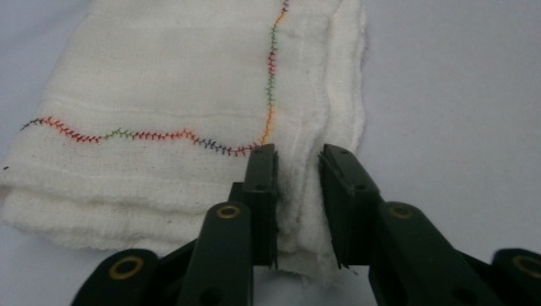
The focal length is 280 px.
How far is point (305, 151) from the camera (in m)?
0.091
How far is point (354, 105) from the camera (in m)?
0.107
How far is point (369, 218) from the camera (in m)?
0.072
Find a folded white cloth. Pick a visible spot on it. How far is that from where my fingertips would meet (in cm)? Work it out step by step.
Where the fingertips would meet: pixel (294, 171), depth ≈ 11.4 cm
Folded white cloth: pixel (185, 109), depth ≈ 9.9 cm
Ahead = object depth − fingertip depth = 9.9 − 11.4 = -1.5 cm
Right of the fingertips ≈ -4.0 cm
Down from the fingertips ≈ -2.3 cm
Distance = √(ahead² + right² + down²) = √((-1.5)² + (-4.0)² + (-2.3)²) = 4.9 cm
